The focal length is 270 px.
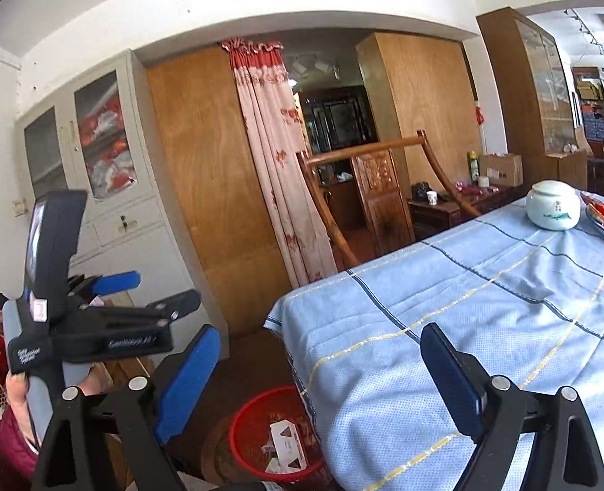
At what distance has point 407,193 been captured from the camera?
2.056 meters

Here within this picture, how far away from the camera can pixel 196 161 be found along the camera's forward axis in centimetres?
152.5

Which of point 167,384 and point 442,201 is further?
point 442,201

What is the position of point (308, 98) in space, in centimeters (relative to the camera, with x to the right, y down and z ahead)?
(6.8, -211.6, 353.6)

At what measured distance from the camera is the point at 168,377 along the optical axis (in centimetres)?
7.8

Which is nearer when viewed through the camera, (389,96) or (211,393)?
(211,393)

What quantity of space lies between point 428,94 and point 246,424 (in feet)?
7.857

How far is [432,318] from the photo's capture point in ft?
0.989

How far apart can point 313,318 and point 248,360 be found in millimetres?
1269

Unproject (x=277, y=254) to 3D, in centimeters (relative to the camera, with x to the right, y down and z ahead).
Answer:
(-16.7, 6.0, 182.1)

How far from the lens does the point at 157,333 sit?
0.141 meters

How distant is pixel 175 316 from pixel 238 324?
1.783 meters

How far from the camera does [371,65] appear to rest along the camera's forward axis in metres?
1.798

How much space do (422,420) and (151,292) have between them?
137.8 cm

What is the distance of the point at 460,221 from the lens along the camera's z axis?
1.636 metres

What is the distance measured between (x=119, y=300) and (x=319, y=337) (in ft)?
4.306

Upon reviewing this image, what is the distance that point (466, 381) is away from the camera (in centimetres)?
6.8

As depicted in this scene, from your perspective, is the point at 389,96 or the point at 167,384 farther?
the point at 389,96

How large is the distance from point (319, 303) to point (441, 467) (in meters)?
0.283

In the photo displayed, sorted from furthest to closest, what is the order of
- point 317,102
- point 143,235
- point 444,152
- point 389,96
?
point 317,102
point 444,152
point 389,96
point 143,235

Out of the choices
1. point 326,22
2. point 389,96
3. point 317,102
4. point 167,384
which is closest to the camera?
point 167,384

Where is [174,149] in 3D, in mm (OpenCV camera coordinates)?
(-783, -582, 1462)

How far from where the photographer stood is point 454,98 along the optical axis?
189.4cm
